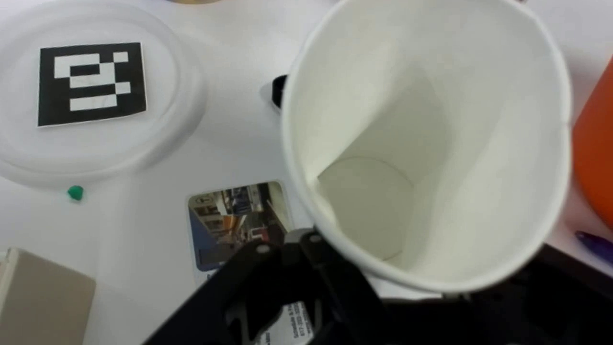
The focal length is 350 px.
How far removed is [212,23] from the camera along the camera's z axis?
9.01 inches

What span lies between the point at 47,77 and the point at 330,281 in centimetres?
20.4

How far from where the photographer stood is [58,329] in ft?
0.43

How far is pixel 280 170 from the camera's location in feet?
0.64

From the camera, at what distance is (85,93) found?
19.7cm

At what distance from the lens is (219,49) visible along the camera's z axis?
0.22 m

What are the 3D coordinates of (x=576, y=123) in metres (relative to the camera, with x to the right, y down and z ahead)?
(0.184, -0.036, 0.241)

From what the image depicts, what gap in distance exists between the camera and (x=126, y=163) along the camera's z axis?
0.606ft

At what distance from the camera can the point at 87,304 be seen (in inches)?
6.05

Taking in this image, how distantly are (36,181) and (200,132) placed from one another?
83 millimetres

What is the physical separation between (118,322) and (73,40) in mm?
165

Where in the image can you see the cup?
(431,144)

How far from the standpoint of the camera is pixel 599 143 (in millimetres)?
212

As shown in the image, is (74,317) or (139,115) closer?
(74,317)

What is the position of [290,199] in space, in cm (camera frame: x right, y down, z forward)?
(-1.0, 1.3, 18.9)

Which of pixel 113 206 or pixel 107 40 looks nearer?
pixel 113 206
